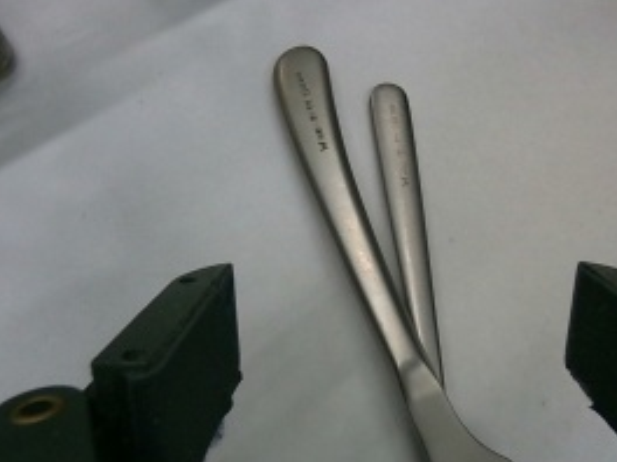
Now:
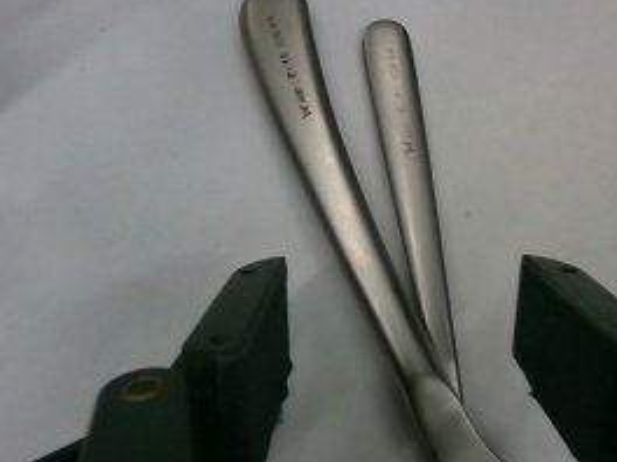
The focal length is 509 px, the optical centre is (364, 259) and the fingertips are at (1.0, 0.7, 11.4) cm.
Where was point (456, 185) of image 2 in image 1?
[443, 215]
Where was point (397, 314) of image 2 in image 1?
[392, 312]
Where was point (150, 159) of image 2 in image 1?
[190, 176]
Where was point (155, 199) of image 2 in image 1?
[192, 208]
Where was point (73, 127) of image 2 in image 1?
[129, 146]
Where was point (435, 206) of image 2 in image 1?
[425, 230]
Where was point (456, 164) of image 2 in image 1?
[443, 198]
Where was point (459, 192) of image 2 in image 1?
[444, 221]
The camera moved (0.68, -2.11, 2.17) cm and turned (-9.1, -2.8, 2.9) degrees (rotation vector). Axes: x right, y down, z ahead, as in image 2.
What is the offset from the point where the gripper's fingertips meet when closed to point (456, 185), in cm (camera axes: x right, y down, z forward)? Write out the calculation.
In image 1: (443, 215)
Lens distortion: small
With the camera's turn undone = (443, 215) rotated by (9.1, 2.8, -2.9) degrees = (467, 126)
Disparity in y = 126 - 185 = -59 px
Pixels from centre = 126 - 259 = -133 px
Depth = (focal length * move down - pixels from centre * move ahead) / disparity = (509 * (-2.11) - (-133) * 2.17) / (-59) = (-1073.99 - (-288.61)) / (-59) = -785.38 / (-59) = 13.3 cm
Right of the camera = (x - centre x) * depth / focal length = (456 - 364) * 13.3 / 509 = 2.4 cm
Down from the camera = (y - centre y) * depth / focal length = (185 - 259) * 13.3 / 509 = -1.9 cm
From the fingertips = (right, down, depth) - fingertips = (2.4, -1.9, 13.3) - (1.0, 0.7, 11.4) = (1.4, -2.6, 1.9) cm
If I closed now, would that point be between the fingertips? no
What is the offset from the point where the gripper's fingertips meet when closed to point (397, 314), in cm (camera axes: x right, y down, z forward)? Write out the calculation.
In image 1: (392, 312)
Lens distortion: small
With the camera's turn undone = (392, 312) rotated by (9.1, 2.8, -2.9) degrees = (418, 229)
Disparity in y = 229 - 314 = -85 px
Pixels from centre = 229 - 259 = -30 px
Depth = (focal length * move down - pixels from centre * move ahead) / disparity = (509 * (-2.11) - (-30) * 2.17) / (-85) = (-1073.99 - (-65.1)) / (-85) = -1008.89 / (-85) = 11.9 cm
Right of the camera = (x - centre x) * depth / focal length = (397 - 364) * 11.9 / 509 = 0.8 cm
Down from the camera = (y - centre y) * depth / focal length = (314 - 259) * 11.9 / 509 = 1.3 cm
From the fingertips = (right, down, depth) - fingertips = (0.8, 1.3, 11.9) - (1.0, 0.7, 11.4) = (-0.2, 0.6, 0.5) cm
If I closed now, would that point be between the fingertips? yes
